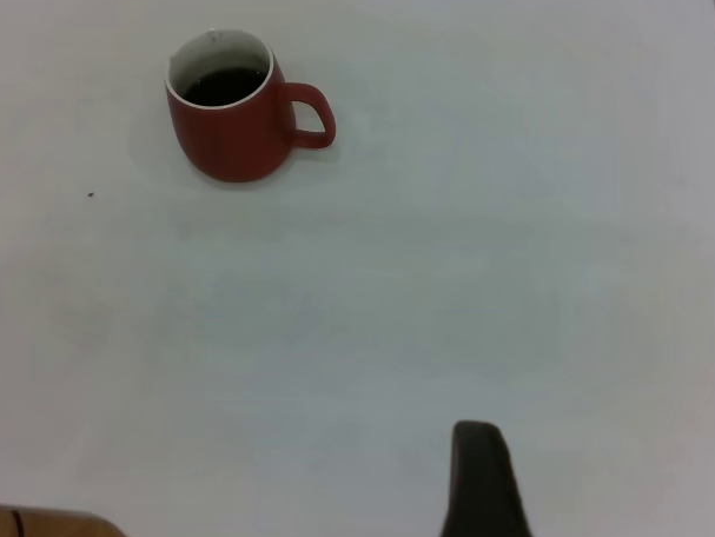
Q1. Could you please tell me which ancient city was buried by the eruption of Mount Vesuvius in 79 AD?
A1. Pompeii was buried by that eruption, along with nearby towns such as Herculaneum.

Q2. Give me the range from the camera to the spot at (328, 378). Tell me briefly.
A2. The camera is 0.496 m from the spot at (328, 378).

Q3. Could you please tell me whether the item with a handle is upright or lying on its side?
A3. It is standing upright.

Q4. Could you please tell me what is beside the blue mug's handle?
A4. The mug is actually red, and only bare tabletop is beside its handle.

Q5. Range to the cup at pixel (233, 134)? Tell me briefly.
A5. The camera is 0.524 m from the cup at pixel (233, 134).

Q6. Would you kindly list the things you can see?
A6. A red mug, a pale tabletop, a dark gripper finger and a brown object at the corner.

